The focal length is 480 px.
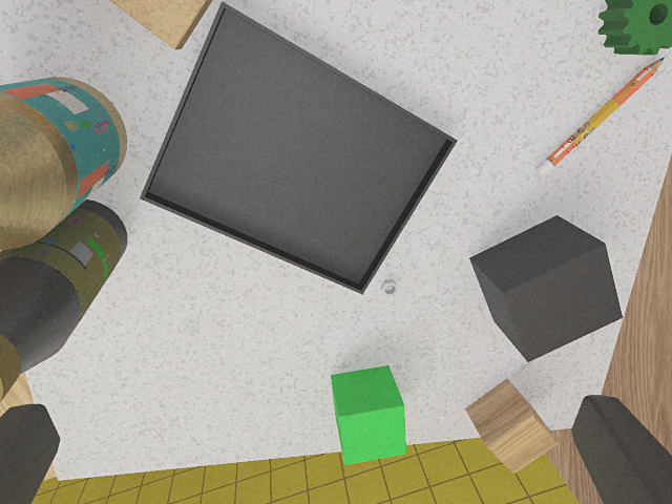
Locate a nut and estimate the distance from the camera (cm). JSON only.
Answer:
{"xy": [385, 285], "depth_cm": 30.8}

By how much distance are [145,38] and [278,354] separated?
0.668 feet

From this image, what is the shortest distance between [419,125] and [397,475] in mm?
554

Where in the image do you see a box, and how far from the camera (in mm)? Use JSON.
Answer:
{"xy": [548, 287], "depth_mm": 272}

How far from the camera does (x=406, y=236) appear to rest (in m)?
0.302

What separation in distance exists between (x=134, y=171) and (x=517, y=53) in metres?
0.222

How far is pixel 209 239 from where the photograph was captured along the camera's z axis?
0.284 metres

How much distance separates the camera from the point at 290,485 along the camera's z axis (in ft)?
2.306

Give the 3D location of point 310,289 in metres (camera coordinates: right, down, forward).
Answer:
(-0.017, 0.024, 0.307)

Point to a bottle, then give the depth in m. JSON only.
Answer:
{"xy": [53, 153], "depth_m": 0.170}

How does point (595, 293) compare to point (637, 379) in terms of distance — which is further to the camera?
point (637, 379)

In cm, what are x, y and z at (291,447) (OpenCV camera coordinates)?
(-3.4, 14.7, 35.8)

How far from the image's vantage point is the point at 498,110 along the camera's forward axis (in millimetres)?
278

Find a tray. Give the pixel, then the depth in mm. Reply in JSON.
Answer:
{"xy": [293, 154], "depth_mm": 268}

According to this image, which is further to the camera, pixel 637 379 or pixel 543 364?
pixel 637 379

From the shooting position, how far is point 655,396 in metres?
1.630

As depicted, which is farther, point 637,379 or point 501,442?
point 637,379

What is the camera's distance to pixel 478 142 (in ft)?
0.930

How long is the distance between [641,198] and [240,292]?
26.9 centimetres

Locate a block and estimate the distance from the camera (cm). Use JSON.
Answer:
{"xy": [369, 415], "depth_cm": 30.1}

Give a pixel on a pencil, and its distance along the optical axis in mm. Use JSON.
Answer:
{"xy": [597, 119], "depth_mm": 281}

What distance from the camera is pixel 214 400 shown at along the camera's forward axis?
13.04 inches

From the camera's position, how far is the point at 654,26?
0.823 feet
